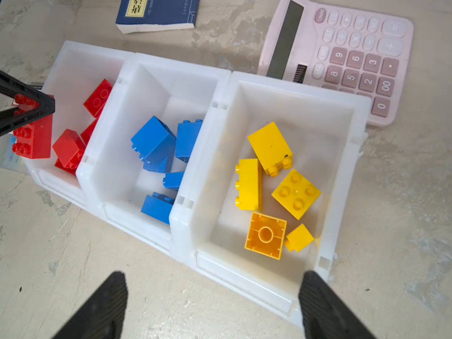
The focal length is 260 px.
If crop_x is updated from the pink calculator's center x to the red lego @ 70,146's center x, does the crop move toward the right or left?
left
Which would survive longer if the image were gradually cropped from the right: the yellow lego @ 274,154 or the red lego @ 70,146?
the red lego
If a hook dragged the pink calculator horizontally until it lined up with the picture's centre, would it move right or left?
left
